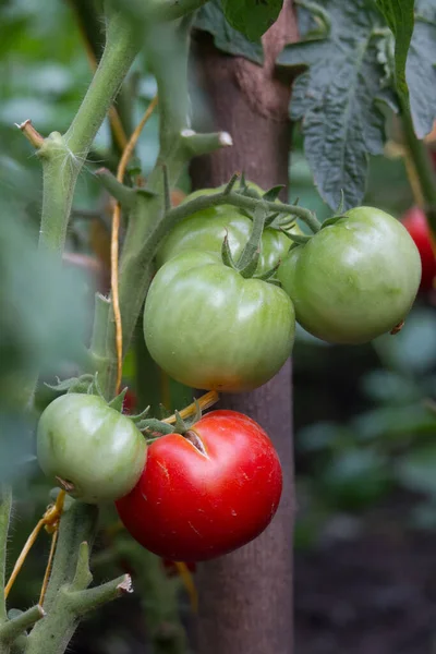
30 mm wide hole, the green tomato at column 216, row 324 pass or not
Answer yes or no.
no
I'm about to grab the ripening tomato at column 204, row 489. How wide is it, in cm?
Around 7.5 cm across.
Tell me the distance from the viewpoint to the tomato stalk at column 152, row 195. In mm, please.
It's about 674 mm away.
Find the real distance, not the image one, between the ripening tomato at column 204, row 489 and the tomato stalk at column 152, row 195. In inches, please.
6.6 in
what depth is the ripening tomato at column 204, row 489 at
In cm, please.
Around 58.6 cm.
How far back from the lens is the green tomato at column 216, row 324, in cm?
It's 58.0 cm away.
